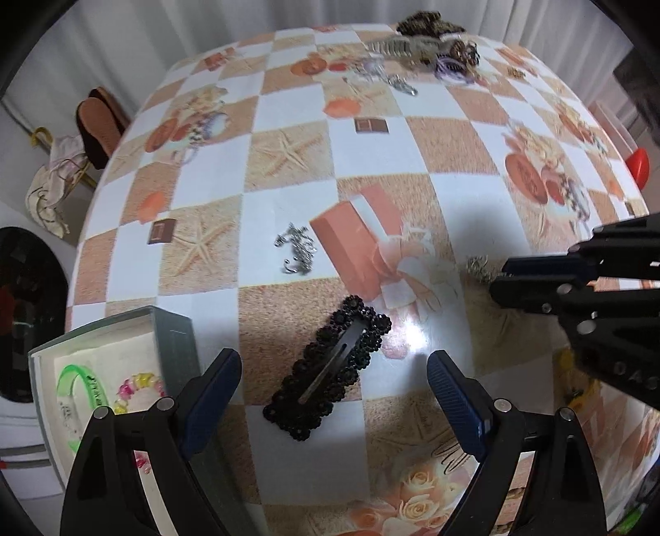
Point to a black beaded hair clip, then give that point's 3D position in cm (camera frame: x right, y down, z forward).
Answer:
(330, 367), at (-0.1, 4.2, 12.0)

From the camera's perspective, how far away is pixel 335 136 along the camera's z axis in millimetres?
170

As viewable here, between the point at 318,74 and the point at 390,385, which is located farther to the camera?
the point at 318,74

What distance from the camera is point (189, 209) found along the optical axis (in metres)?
0.159

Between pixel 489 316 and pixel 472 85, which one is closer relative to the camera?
pixel 489 316

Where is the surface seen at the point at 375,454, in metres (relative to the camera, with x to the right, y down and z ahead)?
(0.022, 0.092, 0.111)

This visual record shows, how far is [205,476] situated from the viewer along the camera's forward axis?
0.088 meters

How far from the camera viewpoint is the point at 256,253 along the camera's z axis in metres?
0.146

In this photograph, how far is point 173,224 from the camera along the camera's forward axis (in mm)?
157

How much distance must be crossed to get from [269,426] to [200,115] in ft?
0.917

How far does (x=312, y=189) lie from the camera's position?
15.7 centimetres

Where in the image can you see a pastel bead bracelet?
(138, 388)

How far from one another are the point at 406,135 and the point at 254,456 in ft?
0.789

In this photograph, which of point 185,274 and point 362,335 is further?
point 185,274

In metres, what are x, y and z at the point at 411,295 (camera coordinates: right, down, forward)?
(0.043, 0.008, 0.134)

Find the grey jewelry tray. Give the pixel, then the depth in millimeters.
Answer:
[175,342], 113 millimeters

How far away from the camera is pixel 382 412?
0.118 m

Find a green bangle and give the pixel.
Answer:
(78, 384)

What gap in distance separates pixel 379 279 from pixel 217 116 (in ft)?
0.714

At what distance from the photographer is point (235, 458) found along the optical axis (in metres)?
0.113

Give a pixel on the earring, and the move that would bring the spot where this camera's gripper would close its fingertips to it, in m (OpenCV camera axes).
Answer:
(478, 265), offset (0.088, -0.045, 0.005)

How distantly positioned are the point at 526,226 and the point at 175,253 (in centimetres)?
24.8
